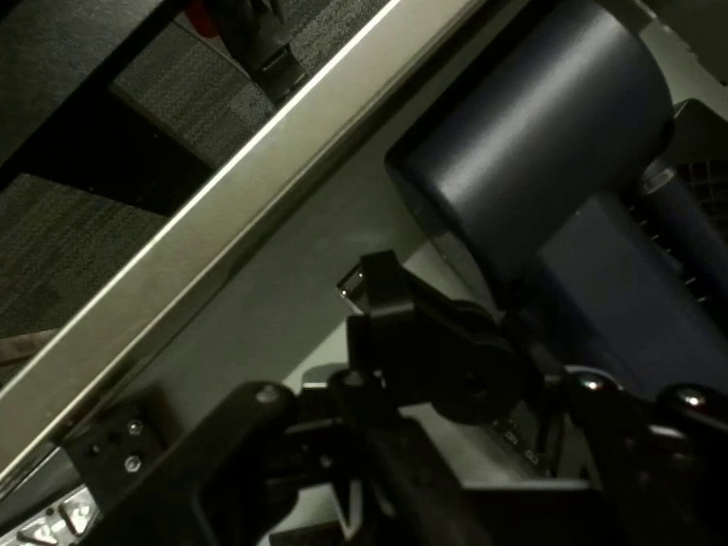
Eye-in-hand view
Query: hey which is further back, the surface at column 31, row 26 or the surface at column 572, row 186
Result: The surface at column 31, row 26
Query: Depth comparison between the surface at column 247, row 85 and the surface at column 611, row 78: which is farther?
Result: The surface at column 247, row 85
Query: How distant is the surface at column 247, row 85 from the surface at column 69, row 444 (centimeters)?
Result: 92.1 cm
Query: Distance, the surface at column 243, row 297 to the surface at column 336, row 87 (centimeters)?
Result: 10.2 cm
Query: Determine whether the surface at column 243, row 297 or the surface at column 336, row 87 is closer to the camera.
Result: The surface at column 336, row 87
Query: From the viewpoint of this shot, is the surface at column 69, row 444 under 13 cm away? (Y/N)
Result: N
